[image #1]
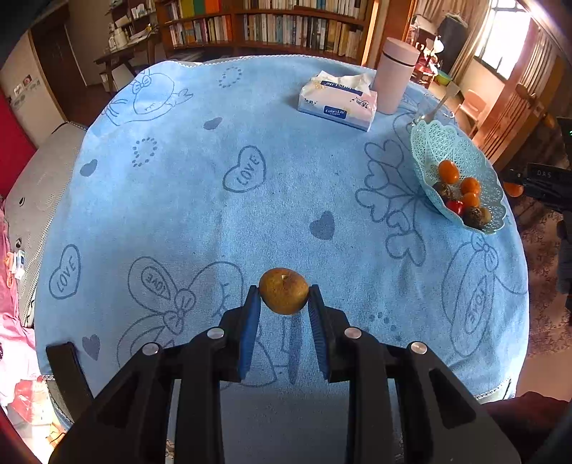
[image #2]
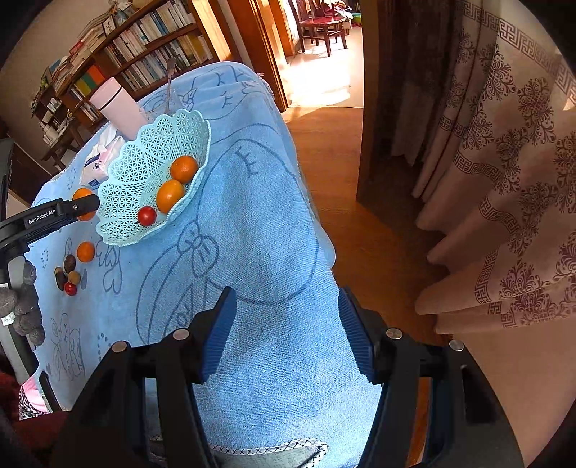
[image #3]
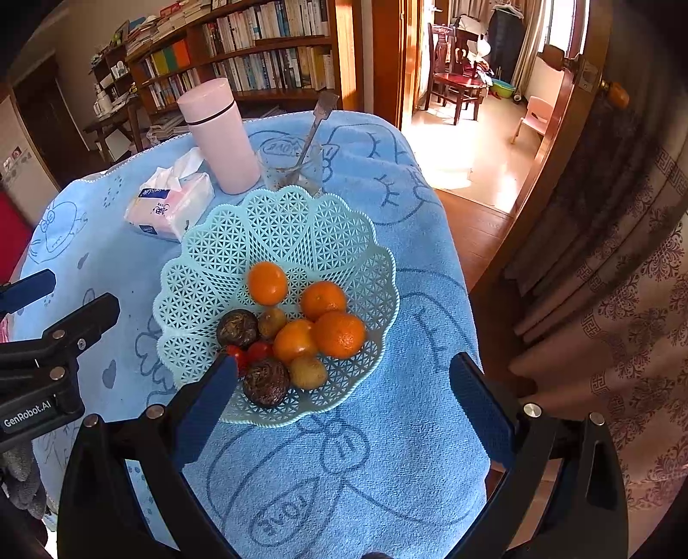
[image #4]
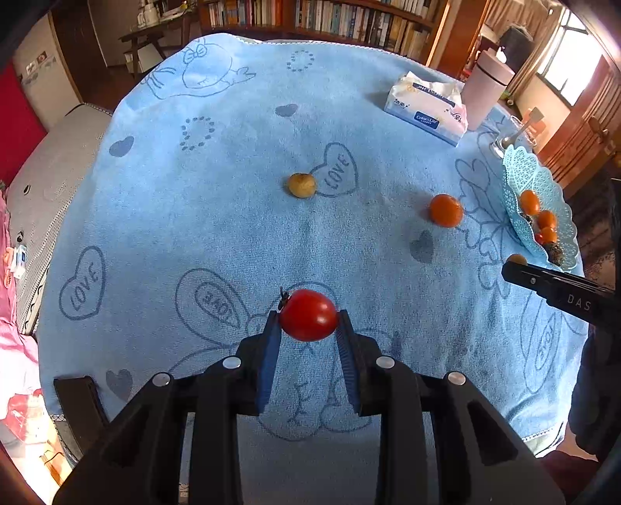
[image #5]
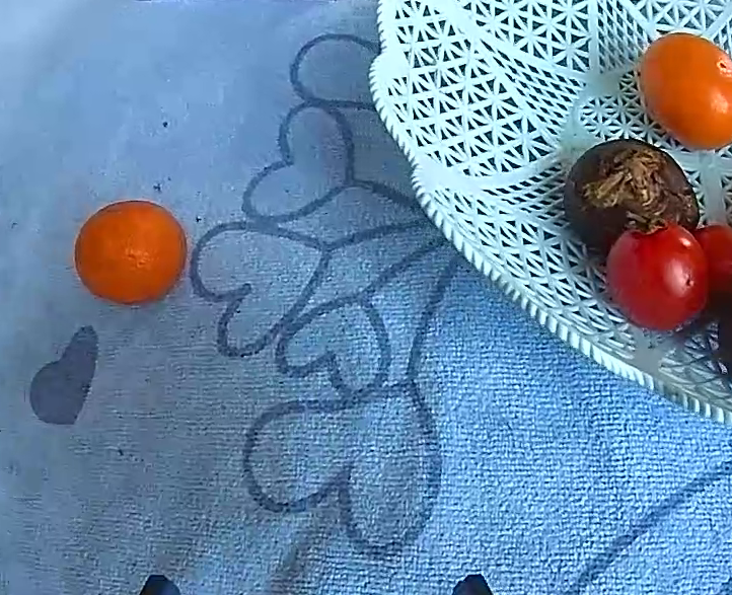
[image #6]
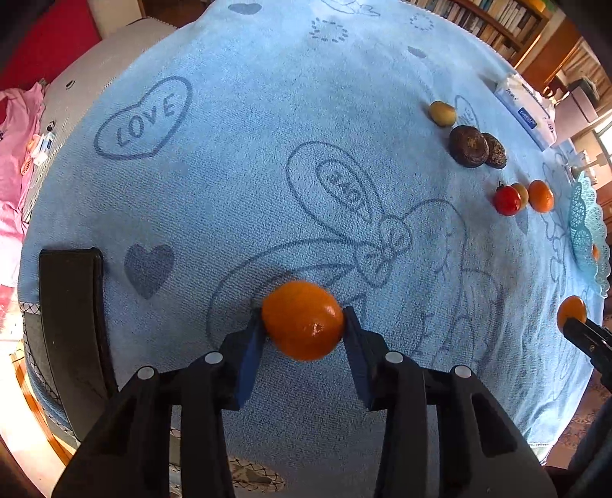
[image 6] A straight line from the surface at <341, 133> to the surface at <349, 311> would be 13 centimeters long.
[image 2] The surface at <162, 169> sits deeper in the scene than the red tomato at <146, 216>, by 5 centimeters.
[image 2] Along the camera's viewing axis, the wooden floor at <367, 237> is 88 centimeters out.
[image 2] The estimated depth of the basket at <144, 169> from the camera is 30 centimeters.
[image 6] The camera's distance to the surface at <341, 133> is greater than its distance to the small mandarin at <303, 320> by 6 centimeters.
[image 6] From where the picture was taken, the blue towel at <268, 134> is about 15 centimeters away.
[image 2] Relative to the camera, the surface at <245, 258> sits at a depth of 20 centimeters.
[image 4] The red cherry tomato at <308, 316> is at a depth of 11 centimeters.
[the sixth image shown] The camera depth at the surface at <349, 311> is 11 centimeters.
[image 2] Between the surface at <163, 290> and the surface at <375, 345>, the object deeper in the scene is the surface at <163, 290>.
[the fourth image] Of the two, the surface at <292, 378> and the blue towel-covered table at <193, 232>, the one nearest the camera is the surface at <292, 378>.
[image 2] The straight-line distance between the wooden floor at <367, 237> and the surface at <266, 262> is 78 centimeters.
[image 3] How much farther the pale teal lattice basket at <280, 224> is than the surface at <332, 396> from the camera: 10 centimeters.
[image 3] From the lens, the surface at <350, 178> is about 32 centimeters away.
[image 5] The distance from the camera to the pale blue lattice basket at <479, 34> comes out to 20 centimeters.
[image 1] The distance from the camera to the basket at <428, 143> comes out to 30 centimeters.
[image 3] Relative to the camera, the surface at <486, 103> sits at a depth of 231 centimeters.
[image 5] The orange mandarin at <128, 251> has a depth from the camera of 20 centimeters.
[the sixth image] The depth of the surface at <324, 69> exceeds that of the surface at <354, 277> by 3 centimeters.
